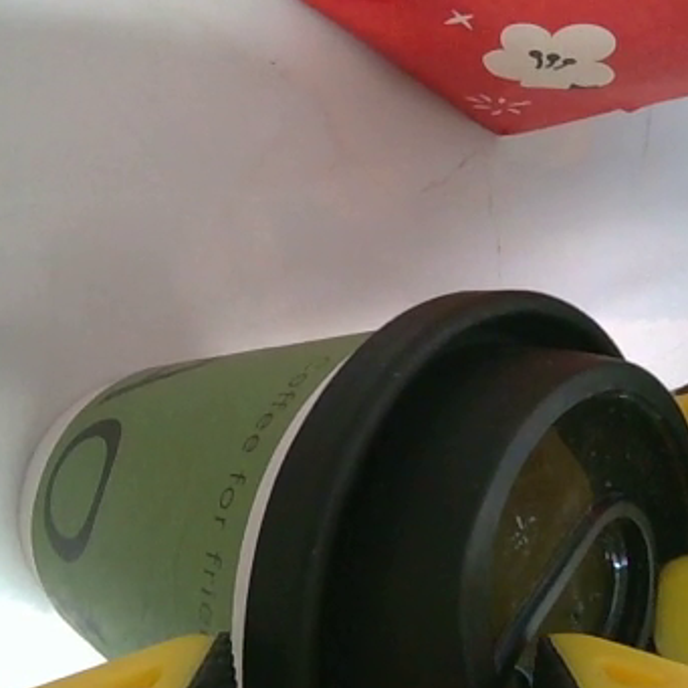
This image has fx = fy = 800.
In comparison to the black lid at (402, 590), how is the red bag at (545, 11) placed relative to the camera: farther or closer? Farther.
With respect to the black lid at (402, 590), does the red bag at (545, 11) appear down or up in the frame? Up.
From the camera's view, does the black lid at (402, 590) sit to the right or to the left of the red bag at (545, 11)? Left.
